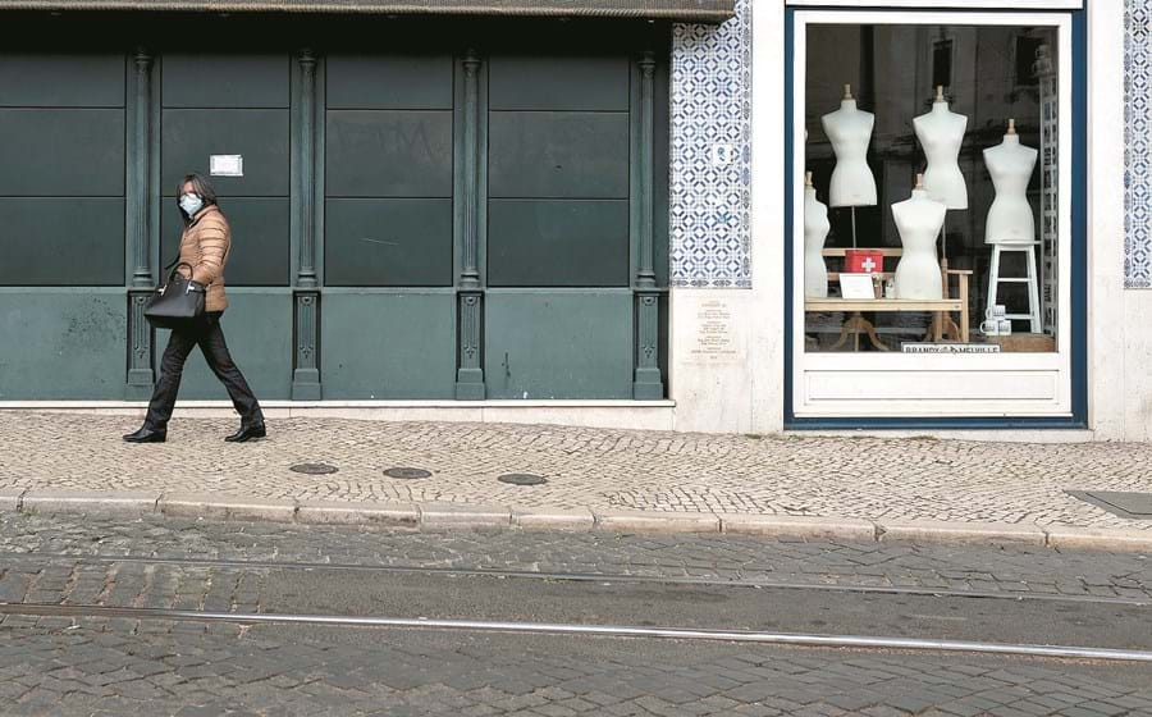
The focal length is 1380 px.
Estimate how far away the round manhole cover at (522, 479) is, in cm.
935.5
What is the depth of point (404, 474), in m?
9.383
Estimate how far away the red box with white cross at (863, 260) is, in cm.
1264.1
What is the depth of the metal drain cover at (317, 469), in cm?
943.0
